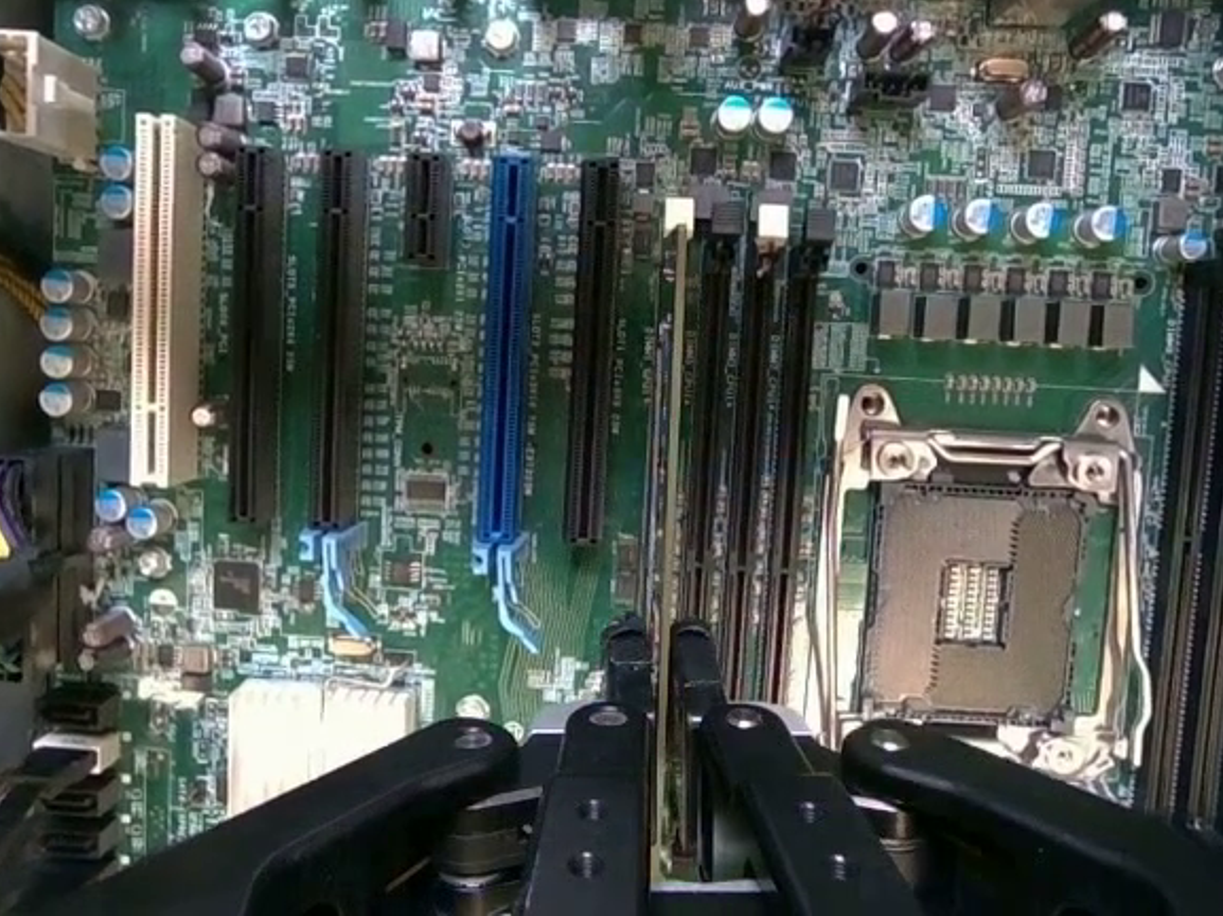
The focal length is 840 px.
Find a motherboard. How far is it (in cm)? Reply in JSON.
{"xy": [522, 316], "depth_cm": 19.3}
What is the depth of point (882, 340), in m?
0.199
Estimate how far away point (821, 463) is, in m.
0.201
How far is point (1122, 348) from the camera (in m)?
0.193
